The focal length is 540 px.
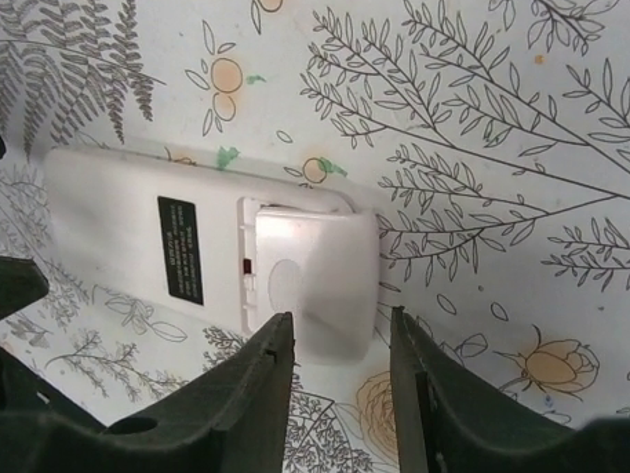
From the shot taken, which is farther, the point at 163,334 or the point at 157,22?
the point at 163,334

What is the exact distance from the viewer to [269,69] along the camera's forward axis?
0.550 ft

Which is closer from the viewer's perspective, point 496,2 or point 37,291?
point 496,2

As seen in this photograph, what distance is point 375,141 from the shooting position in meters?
0.155

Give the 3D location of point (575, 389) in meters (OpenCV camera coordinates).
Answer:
(0.072, 0.042, 0.143)

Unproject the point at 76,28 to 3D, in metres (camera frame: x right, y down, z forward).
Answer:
(-0.089, -0.078, 0.209)

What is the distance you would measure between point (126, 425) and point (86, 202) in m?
0.149

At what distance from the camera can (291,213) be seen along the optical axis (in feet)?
0.510

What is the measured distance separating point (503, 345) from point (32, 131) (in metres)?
0.214

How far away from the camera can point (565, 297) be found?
13.8 centimetres

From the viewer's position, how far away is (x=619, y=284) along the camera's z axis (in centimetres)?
13.0

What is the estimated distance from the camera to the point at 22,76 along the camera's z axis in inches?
9.28

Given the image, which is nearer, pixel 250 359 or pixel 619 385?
pixel 250 359

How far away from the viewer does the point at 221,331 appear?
0.704 feet

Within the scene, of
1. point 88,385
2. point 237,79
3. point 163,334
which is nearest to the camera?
point 237,79

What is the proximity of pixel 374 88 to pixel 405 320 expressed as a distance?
0.064m

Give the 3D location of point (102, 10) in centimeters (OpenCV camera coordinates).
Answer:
(-7.5, -8.0, 19.9)

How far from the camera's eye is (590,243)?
0.131 m

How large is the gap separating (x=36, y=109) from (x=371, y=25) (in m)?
0.161

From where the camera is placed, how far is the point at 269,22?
0.535ft

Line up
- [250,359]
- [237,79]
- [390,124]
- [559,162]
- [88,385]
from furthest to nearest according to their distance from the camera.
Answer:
[88,385]
[237,79]
[390,124]
[559,162]
[250,359]

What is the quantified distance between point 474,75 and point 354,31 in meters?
0.036

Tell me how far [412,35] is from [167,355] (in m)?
0.168
